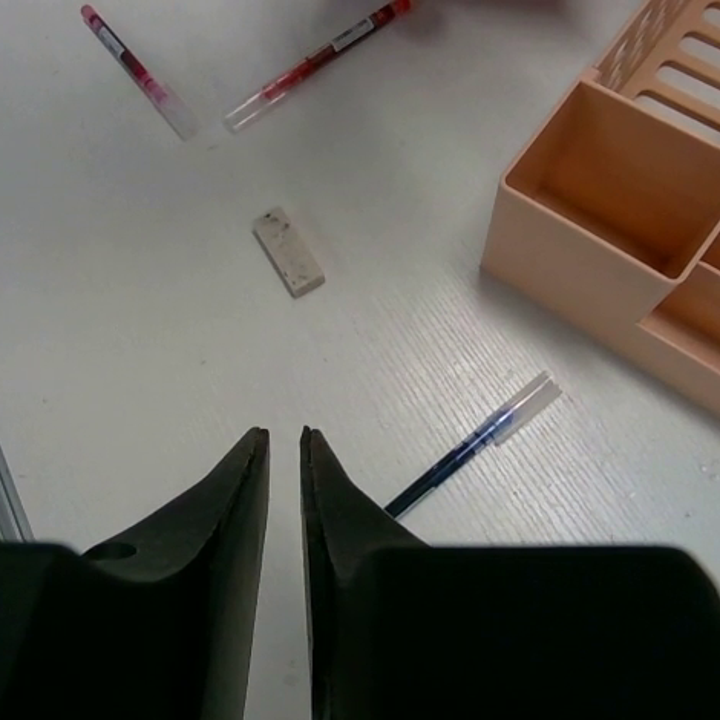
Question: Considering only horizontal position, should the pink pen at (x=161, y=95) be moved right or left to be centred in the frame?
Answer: right

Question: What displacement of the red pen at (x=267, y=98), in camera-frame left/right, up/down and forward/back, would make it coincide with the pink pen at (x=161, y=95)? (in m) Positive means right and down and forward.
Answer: (-0.073, -0.009, +0.015)

